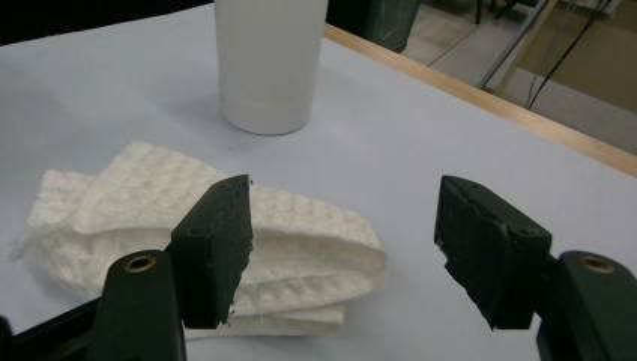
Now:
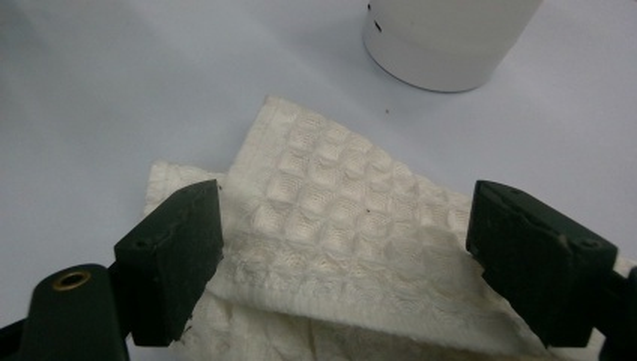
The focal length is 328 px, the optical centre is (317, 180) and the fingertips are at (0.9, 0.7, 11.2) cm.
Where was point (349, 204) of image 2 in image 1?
[176, 190]
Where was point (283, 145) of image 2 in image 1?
[138, 163]
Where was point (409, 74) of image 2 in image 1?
[248, 125]
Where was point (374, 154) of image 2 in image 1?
[202, 167]
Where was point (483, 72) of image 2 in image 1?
[298, 120]
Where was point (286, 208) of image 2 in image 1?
[135, 190]
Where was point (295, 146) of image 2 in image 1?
[146, 163]
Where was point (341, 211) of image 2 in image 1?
[171, 193]
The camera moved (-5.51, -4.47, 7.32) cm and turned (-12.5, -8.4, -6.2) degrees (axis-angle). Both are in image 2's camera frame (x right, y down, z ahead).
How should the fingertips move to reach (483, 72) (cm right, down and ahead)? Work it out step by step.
In image 1: (298, 120)
Lens distortion: small
With the camera's turn undone = (298, 120) rotated by (12.5, 8.4, 6.2) degrees = (358, 42)
Shift in x = 358 - 483 = -125 px
Pixels from centre = 358 - 317 = 41 px
Depth = (focal length * move right - pixels from centre * move ahead) / shift = (328 * (-5.51) - 41 * 7.32) / (-125) = (-1807.28 - 300.12) / (-125) = -2107.4 / (-125) = 16.9 cm
Right of the camera = (x - centre x) * depth / focal length = (483 - 317) * 16.9 / 328 = 8.6 cm
Down from the camera = (y - centre y) * depth / focal length = (72 - 180) * 16.9 / 328 = -5.6 cm
Offset = (right, down, depth) - fingertips = (8.6, -5.6, 16.9) - (0.9, 0.7, 11.2) = (7.7, -6.3, 5.7) cm
If I closed now, would that point be between the fingertips? no
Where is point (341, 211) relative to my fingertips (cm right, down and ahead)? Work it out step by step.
In image 1: (171, 193)
Lens distortion: small
With the camera's turn undone = (171, 193) rotated by (12.5, 8.4, 6.2) degrees = (227, 109)
Shift in x = 227 - 341 = -114 px
Pixels from centre = 227 - 317 = -90 px
Depth = (focal length * move right - pixels from centre * move ahead) / shift = (328 * (-5.51) - (-90) * 7.32) / (-114) = (-1807.28 - (-658.8)) / (-114) = -1148.48 / (-114) = 10.1 cm
Right of the camera = (x - centre x) * depth / focal length = (341 - 317) * 10.1 / 328 = 0.7 cm
Down from the camera = (y - centre y) * depth / focal length = (211 - 180) * 10.1 / 328 = 1.0 cm
Offset = (right, down, depth) - fingertips = (0.7, 1.0, 10.1) - (0.9, 0.7, 11.2) = (-0.2, 0.3, -1.1) cm
If I closed now, would that point be between the fingertips? yes
